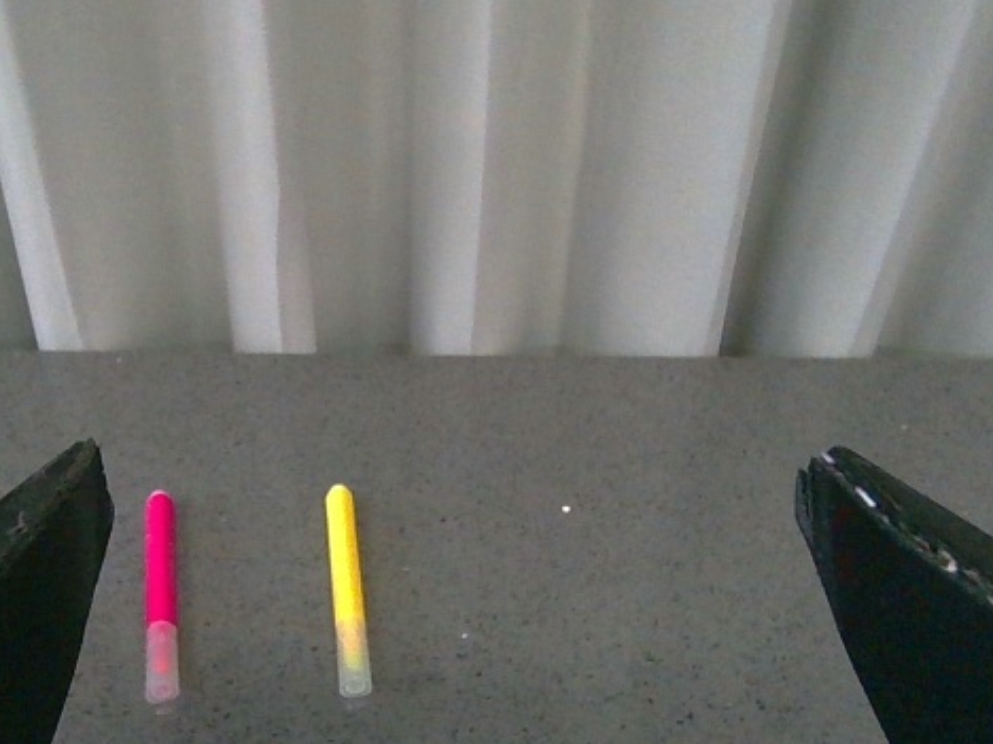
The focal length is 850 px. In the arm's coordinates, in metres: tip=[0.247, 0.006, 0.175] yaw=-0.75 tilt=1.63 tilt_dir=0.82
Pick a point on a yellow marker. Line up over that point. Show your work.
Yellow marker: at (344, 567)
Going straight down, the gripper lands: below the image
Error right in the image ~ -0.030 m
Error up in the image ~ 0.256 m
Image right, in the arm's axes = (cos(yaw), sin(yaw)) = (cos(-0.75), sin(-0.75)) = (0.732, -0.682)
Image up, in the arm's axes = (-sin(yaw), cos(yaw)) = (0.682, 0.732)
Move = error right * image right + error up * image up = -0.030 * (0.732, -0.682) + 0.256 * (0.682, 0.732) = (0.153, 0.208) m
Target = tip + move = (0.247, 0.006) + (0.153, 0.208) = (0.400, 0.214) m
Length of the move = sqrt(0.153**2 + 0.208**2) = 0.258 m
Lined up before moving (within 0.02 m)? 0.258 >= 0.02, so no
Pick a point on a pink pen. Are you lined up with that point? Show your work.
Pink pen: at (162, 541)
Going straight down, the gripper lands: below the image
Error right in the image ~ -0.133 m
Error up in the image ~ 0.274 m
Image right, in the arm's axes = (cos(yaw), sin(yaw)) = (cos(-0.75), sin(-0.75)) = (0.732, -0.682)
Image up, in the arm's axes = (-sin(yaw), cos(yaw)) = (0.682, 0.732)
Move = error right * image right + error up * image up = -0.133 * (0.732, -0.682) + 0.274 * (0.682, 0.732) = (0.090, 0.291) m
Target = tip + move = (0.247, 0.006) + (0.090, 0.291) = (0.337, 0.297) m
Length of the move = sqrt(0.090**2 + 0.291**2) = 0.305 m
Lined up (within 0.02 m)? 0.305 >= 0.02, so no
